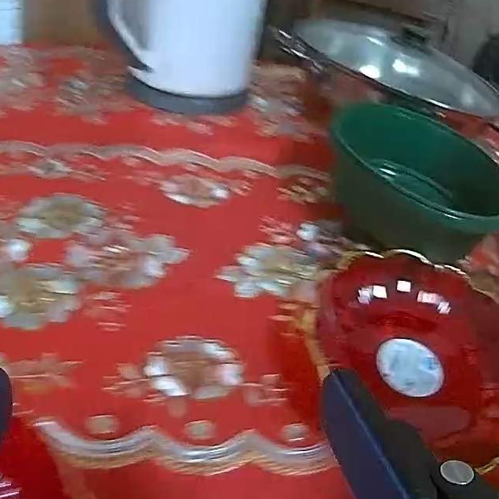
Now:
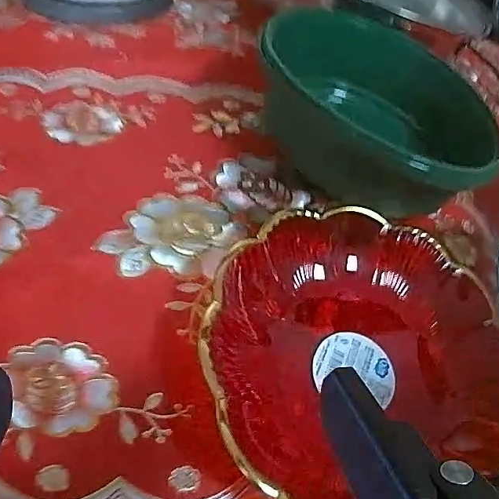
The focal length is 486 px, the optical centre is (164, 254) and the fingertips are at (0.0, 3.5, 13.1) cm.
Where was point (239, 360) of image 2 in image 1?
[332, 355]
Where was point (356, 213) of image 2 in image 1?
[406, 254]
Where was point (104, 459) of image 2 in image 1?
[236, 417]
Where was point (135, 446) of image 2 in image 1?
[258, 408]
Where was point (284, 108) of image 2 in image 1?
[348, 180]
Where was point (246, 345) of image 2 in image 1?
[335, 341]
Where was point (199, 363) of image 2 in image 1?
[299, 356]
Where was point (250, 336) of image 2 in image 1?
[338, 339]
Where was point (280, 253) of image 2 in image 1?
[354, 282]
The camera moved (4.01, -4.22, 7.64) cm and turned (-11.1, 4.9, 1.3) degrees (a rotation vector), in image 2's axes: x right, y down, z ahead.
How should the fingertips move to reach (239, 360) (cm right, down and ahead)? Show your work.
In image 1: (332, 355)
Lens distortion: large, but it mostly cancels out here
Corrected for the turn = (332, 355) rotated by (11.1, -4.9, -1.3) degrees = (285, 255)
Disparity in y = 255 - 360 = -105 px
Pixels from centre = 255 - 254 = 1 px
Depth = (focal length · move down - pixels from centre · move ahead) / disparity = (486 · (-4.22) - 1 · 7.64) / (-105) = (-2050.92 - 7.64) / (-105) = -2058.56 / (-105) = 19.6 cm
Right of the camera = (x - centre x) · depth / focal length = (239 - 164) · 19.6 / 486 = 3.0 cm
Down from the camera = (y - centre y) · depth / focal length = (360 - 254) · 19.6 / 486 = 4.3 cm
Offset = (right, down, depth) - fingertips = (3.0, 4.3, 19.6) - (0.0, 3.5, 13.1) = (3.0, 0.8, 6.5) cm
If I closed now, would that point be between the fingertips? no
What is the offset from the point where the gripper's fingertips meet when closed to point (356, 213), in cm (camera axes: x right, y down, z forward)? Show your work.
In image 1: (406, 254)
Lens distortion: large, but it mostly cancels out here
Corrected for the turn = (406, 254) rotated by (11.1, -4.9, -1.3) degrees = (359, 155)
Disparity in y = 155 - 213 = -58 px
Pixels from centre = 155 - 254 = -99 px
Depth = (focal length · move down - pixels from centre · move ahead) / disparity = (486 · (-4.22) - (-99) · 7.64) / (-58) = (-2050.92 - (-756.36)) / (-58) = -1294.56 / (-58) = 22.3 cm
Right of the camera ≈ 9.3 cm
Down from the camera ≈ -2.0 cm
Offset = (right, down, depth) - fingertips = (9.3, -2.0, 22.3) - (0.0, 3.5, 13.1) = (9.3, -5.5, 9.2) cm
If I closed now, would that point be between the fingertips? no
